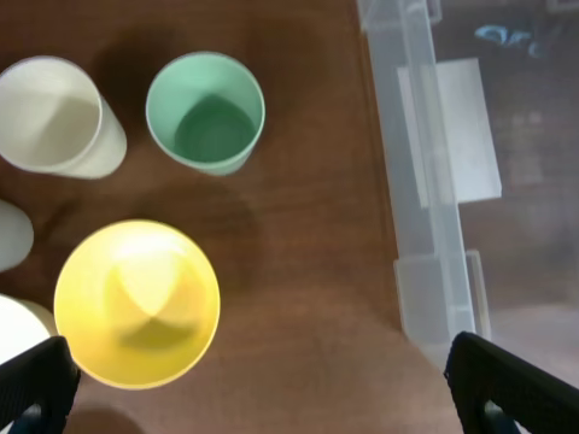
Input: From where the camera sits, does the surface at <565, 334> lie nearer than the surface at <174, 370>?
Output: nope
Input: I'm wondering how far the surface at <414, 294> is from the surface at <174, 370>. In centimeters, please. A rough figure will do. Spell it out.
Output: nineteen centimetres
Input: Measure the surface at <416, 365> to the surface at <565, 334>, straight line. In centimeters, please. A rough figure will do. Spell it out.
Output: thirteen centimetres
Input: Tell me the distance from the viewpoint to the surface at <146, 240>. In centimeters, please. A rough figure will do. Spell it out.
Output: thirty-one centimetres
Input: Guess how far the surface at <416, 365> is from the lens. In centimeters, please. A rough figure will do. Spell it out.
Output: thirty-three centimetres
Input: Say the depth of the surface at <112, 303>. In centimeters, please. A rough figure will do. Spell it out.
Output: thirty-two centimetres
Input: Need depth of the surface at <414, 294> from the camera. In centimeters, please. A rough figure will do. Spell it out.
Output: thirty-one centimetres
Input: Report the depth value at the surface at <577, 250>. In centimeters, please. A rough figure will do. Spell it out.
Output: thirty-five centimetres
